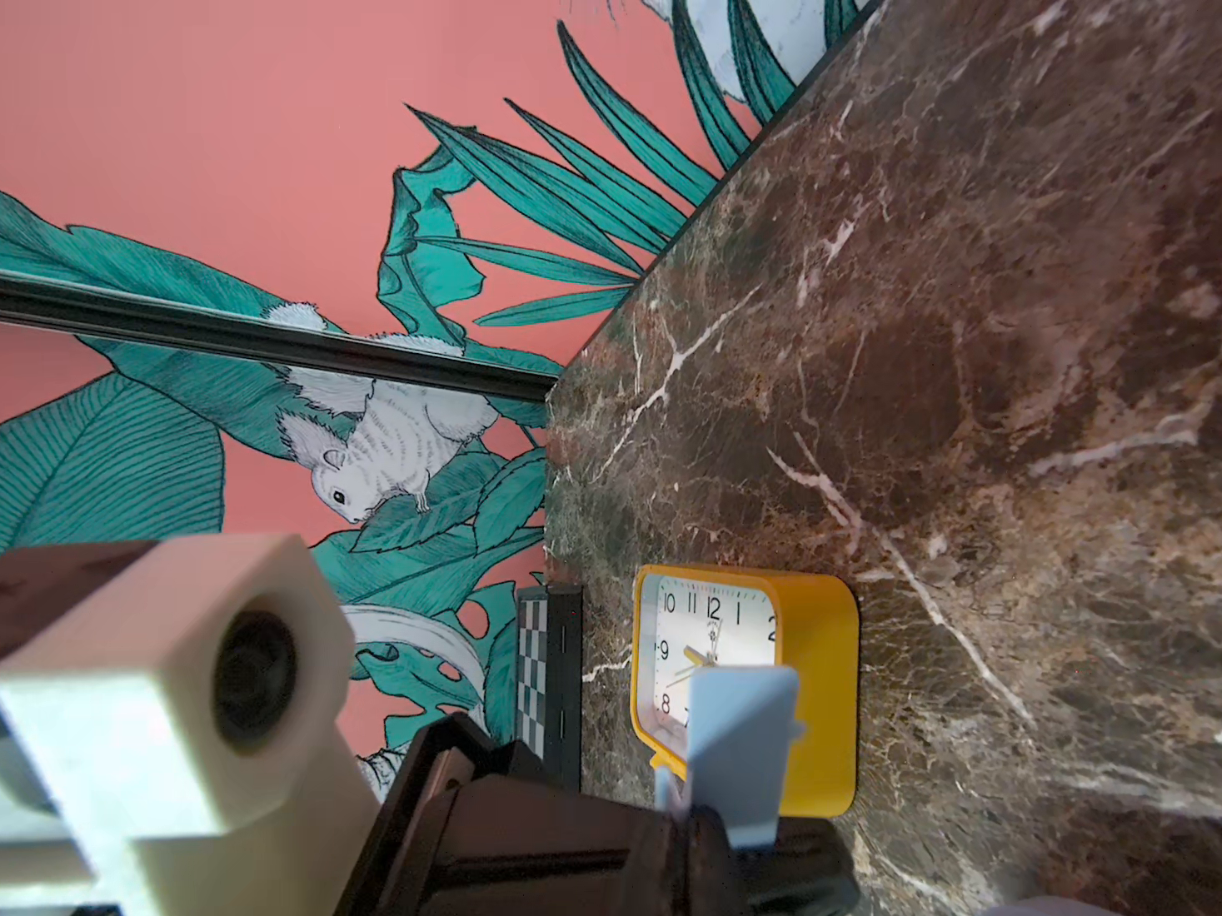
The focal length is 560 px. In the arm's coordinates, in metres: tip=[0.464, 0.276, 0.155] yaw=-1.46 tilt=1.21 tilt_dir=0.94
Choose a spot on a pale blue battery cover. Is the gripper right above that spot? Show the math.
Pale blue battery cover: pixel (737, 748)
Spot straight below the gripper: (676, 833)
Offset right in the image ~ 0.010 m
Offset up in the image ~ 0.014 m
Image right, in the arm's axes = (cos(yaw), sin(yaw)) = (cos(-1.46), sin(-1.46)) = (0.111, -0.994)
Image up, in the arm's axes = (-sin(yaw), cos(yaw)) = (0.994, 0.111)
Move = offset right * image right + offset up * image up = 0.010 * (0.111, -0.994) + 0.014 * (0.994, 0.111) = (0.015, -0.008) m
Target = tip + move = (0.464, 0.276) + (0.015, -0.008) = (0.479, 0.268) m
Distance to move = sqrt(0.015**2 + (-0.008)**2) = 0.017 m
Lined up (within 0.02 m)? 0.017 < 0.02, so yes
